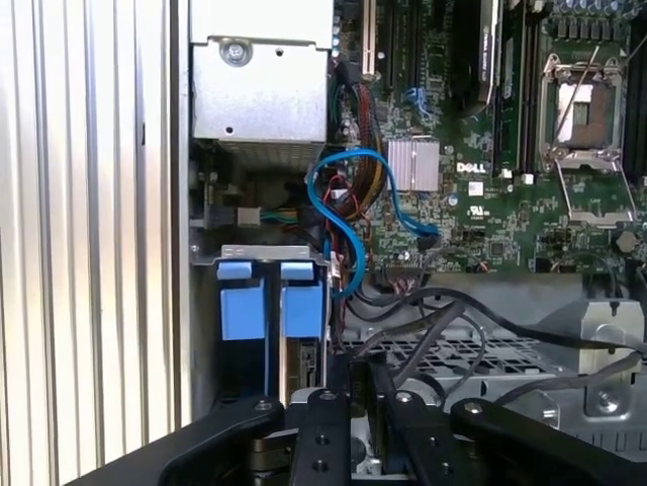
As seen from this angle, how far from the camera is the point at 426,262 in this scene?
347 mm

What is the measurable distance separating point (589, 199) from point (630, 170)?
0.043 m

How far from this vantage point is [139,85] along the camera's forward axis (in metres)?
0.332

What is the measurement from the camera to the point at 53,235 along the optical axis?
0.329 meters

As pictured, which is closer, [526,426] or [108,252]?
[526,426]

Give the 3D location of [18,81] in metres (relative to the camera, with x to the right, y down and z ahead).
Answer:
(-0.244, -0.134, 0.318)

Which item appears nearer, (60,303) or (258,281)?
(258,281)

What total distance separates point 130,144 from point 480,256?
0.318m

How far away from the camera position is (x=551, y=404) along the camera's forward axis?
0.734ft

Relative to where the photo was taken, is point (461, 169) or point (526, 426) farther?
point (461, 169)

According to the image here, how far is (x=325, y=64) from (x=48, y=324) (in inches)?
12.28

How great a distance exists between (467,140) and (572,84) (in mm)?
109

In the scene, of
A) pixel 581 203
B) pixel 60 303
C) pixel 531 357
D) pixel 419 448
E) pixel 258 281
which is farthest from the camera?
pixel 581 203

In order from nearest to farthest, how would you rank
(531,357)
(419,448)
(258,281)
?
(419,448), (258,281), (531,357)

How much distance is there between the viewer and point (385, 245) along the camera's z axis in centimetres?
34.6

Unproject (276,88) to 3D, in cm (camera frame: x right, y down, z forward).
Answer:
(-2.2, -7.4, 18.6)

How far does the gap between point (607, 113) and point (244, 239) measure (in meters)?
0.341

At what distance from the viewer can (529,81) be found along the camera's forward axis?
0.333 meters

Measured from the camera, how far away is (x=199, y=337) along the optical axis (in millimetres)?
223

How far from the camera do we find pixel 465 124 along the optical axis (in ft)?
1.131

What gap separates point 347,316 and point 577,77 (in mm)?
294

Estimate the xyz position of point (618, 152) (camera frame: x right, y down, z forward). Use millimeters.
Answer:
(267, -87, 358)

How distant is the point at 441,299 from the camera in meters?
0.369
